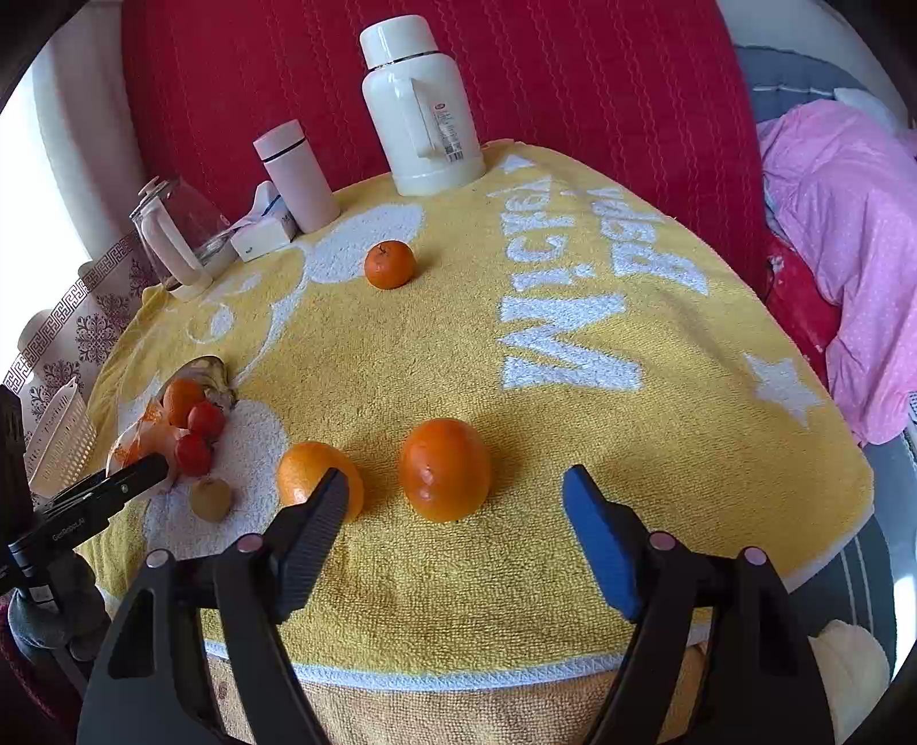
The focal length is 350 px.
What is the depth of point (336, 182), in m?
0.721
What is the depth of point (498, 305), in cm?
22.0
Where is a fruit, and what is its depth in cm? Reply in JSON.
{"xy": [444, 466], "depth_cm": 12.4}
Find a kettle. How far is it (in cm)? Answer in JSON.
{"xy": [173, 218], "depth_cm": 36.1}
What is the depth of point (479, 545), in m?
0.130
